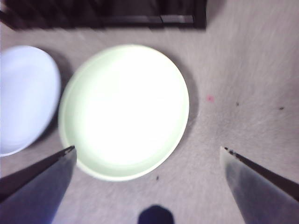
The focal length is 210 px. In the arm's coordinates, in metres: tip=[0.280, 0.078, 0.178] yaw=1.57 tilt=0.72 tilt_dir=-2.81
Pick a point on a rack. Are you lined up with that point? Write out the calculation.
Rack: at (107, 14)
Going straight down, the gripper lands at: (184, 165)
Gap right in the image ≈ -0.125 m
Gap up in the image ≈ 0.258 m
Image right, in the arm's axes = (cos(yaw), sin(yaw)) = (cos(1.57), sin(1.57)) = (0.001, 1.000)
Image up, in the arm's axes = (-sin(yaw), cos(yaw)) = (-1.000, 0.001)
Move = gap right × image right + gap up × image up = -0.125 × (0.001, 1.000) + 0.258 × (-1.000, 0.001) = (-0.258, -0.125) m
Target = tip + move = (0.280, 0.078) + (-0.258, -0.125) = (0.022, -0.047) m
Length of the move = √((-0.258)² + (-0.125)²) = 0.287 m
Lined up (within 0.02 m)? 0.287 ≥ 0.02, so no
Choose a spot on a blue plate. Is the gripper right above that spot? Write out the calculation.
Blue plate: at (23, 98)
Going straight down, the gripper lands at: (184, 165)
Gap right in the image ≈ -0.289 m
Gap up in the image ≈ 0.119 m
Image right, in the arm's axes = (cos(yaw), sin(yaw)) = (cos(1.57), sin(1.57)) = (0.001, 1.000)
Image up, in the arm's axes = (-sin(yaw), cos(yaw)) = (-1.000, 0.001)
Move = gap right × image right + gap up × image up = -0.289 × (0.001, 1.000) + 0.119 × (-1.000, 0.001) = (-0.119, -0.289) m
Target = tip + move = (0.280, 0.078) + (-0.119, -0.289) = (0.161, -0.211) m
Length of the move = √((-0.119)² + (-0.289)²) = 0.313 m
Lined up (within 0.02 m)? 0.313 ≥ 0.02, so no
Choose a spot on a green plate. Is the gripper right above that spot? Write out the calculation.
Green plate: at (124, 112)
Going straight down, the gripper lands at: (184, 165)
Gap right in the image ≈ -0.090 m
Gap up in the image ≈ 0.079 m
Image right, in the arm's axes = (cos(yaw), sin(yaw)) = (cos(1.57), sin(1.57)) = (0.001, 1.000)
Image up, in the arm's axes = (-sin(yaw), cos(yaw)) = (-1.000, 0.001)
Move = gap right × image right + gap up × image up = -0.090 × (0.001, 1.000) + 0.079 × (-1.000, 0.001) = (-0.079, -0.090) m
Target = tip + move = (0.280, 0.078) + (-0.079, -0.090) = (0.201, -0.012) m
Length of the move = √((-0.079)² + (-0.090)²) = 0.120 m
Lined up (within 0.02 m)? 0.120 ≥ 0.02, so no
